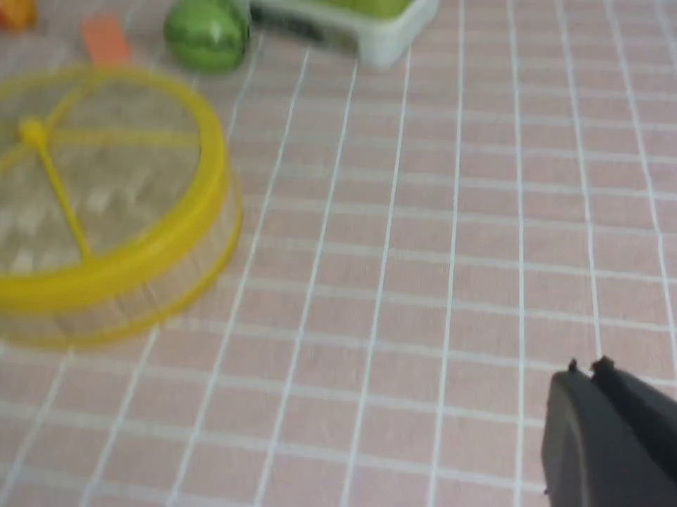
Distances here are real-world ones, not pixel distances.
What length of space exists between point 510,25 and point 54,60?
0.392 metres

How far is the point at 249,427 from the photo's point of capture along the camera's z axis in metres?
0.359

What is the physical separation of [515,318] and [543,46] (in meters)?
0.269

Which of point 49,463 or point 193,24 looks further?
point 193,24

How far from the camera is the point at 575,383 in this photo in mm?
102

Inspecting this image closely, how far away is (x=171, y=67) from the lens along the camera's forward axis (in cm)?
53.9

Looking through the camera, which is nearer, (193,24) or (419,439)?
(419,439)

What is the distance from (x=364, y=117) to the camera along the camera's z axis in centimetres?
51.3

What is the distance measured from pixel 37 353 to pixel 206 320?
10.0cm

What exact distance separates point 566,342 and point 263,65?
1.096ft

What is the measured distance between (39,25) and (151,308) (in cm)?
34.2

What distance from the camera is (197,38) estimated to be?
1.687 feet

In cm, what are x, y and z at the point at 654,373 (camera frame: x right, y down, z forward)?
(18.3, 7.0, 37.1)

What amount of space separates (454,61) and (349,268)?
225 mm

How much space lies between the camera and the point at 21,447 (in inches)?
13.83

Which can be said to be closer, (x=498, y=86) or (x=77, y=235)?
(x=77, y=235)

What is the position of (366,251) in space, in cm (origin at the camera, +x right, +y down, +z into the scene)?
(1.9, -0.1, 44.0)

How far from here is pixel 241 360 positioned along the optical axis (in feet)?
1.265

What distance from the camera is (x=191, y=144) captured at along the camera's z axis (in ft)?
1.294

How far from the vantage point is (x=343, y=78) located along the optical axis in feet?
1.758

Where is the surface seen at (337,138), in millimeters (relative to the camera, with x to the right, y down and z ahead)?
(-1, -90, 501)
